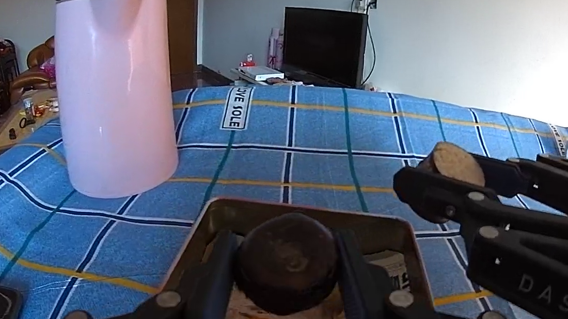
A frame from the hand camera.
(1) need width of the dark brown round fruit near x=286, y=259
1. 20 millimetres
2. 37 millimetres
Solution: 2
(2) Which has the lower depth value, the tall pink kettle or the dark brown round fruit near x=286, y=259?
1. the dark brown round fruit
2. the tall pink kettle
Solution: 1
